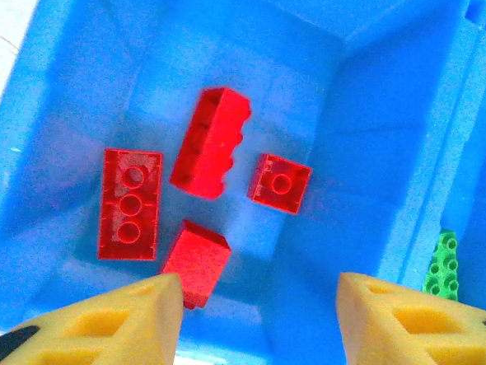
If the image is given a quarter turn counterclockwise, would the red lego at (132,171) end up above or below the small green lego at (441,283)? -> Below
Going straight to the small green lego at (441,283) from the red lego at (132,171), does the wrist move toward the image's left or right side? -> Right
